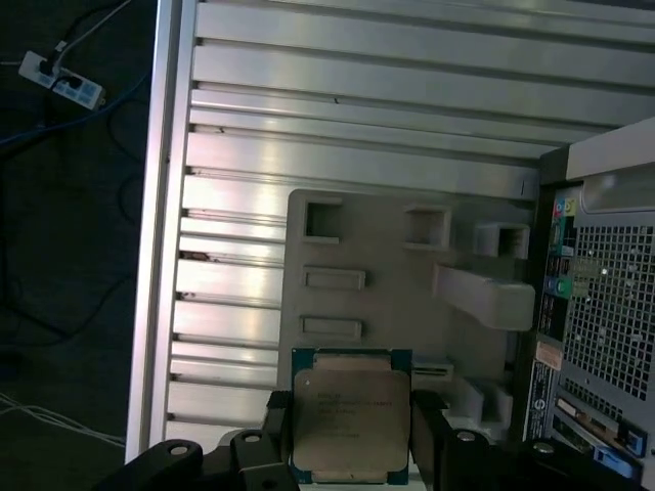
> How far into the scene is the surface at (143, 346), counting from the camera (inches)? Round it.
15 in
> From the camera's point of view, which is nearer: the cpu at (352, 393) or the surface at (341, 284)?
the cpu at (352, 393)
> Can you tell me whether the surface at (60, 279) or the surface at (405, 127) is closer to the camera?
the surface at (405, 127)
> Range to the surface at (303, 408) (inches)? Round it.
6 in
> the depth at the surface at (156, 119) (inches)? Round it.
15 in
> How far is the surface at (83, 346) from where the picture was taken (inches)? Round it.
47 in
